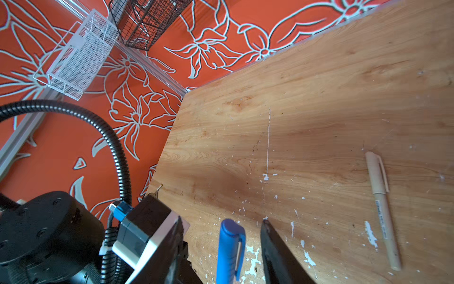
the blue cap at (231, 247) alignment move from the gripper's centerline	Right by 0.7 centimeters / down by 1.0 centimeters
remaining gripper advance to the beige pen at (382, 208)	8.3 centimeters
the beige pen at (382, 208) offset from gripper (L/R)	Right by 21.4 centimeters
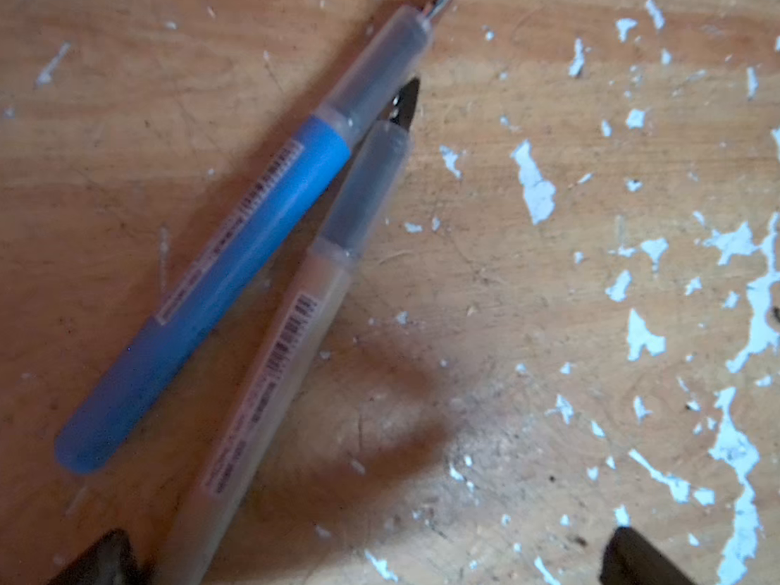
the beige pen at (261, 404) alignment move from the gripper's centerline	Left by 2.0 centimeters / up by 2.3 centimeters
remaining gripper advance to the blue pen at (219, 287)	2.3 centimeters
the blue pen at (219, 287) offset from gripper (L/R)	Left by 2.8 centimeters
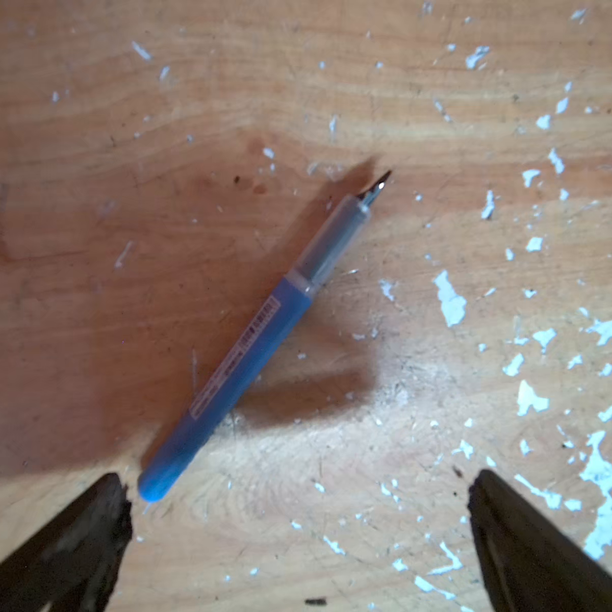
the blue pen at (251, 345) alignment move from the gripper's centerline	Left by 1.2 centimeters / up by 2.8 centimeters
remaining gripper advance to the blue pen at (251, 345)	2.5 centimeters
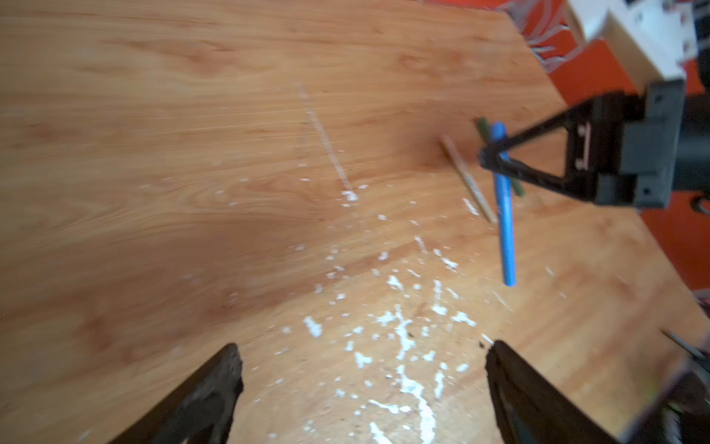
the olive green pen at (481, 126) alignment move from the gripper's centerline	Right by 20.5 centimeters / up by 2.3 centimeters
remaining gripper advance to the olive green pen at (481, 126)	36.8 centimeters
